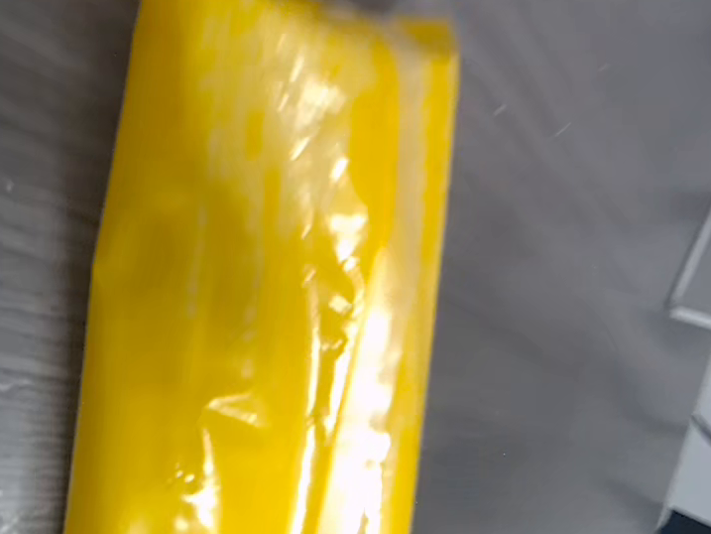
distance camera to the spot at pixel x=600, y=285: 38.1 centimetres
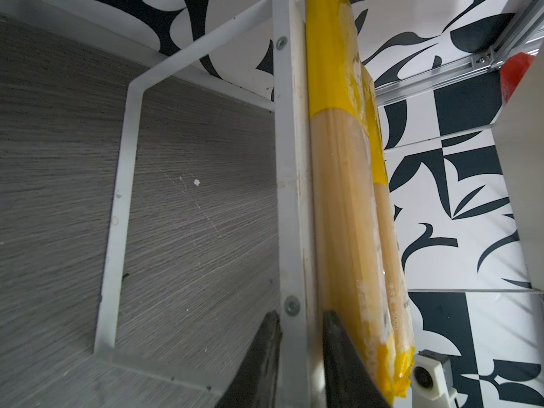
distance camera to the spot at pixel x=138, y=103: 22.1 centimetres
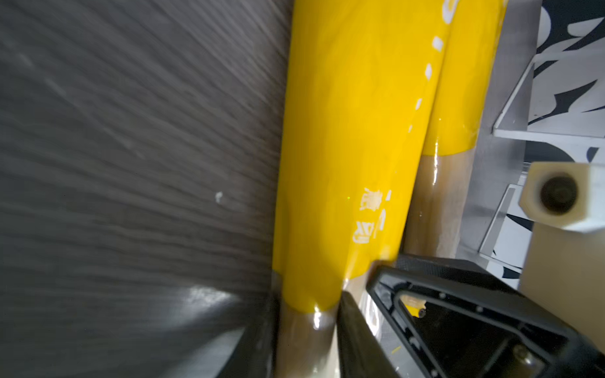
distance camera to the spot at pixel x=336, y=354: 9.4 centimetres
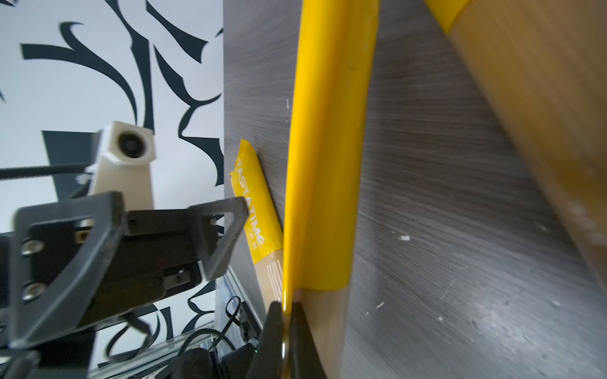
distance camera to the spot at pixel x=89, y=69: 36.9 centimetres
